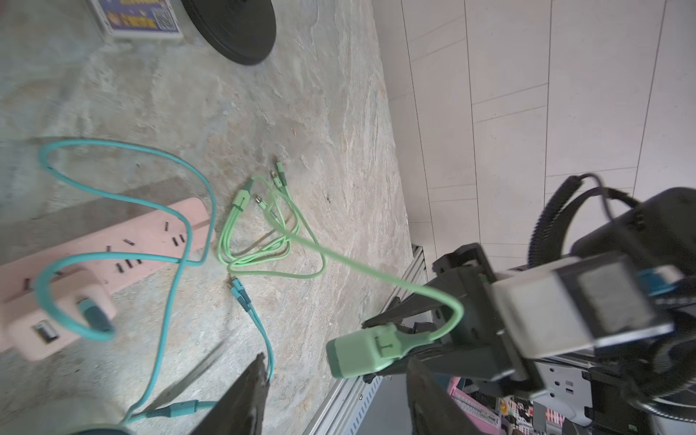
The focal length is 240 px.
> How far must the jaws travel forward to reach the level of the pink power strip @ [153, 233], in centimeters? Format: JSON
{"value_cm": 11.6}
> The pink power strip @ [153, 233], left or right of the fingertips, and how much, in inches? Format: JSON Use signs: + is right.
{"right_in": -6.0}
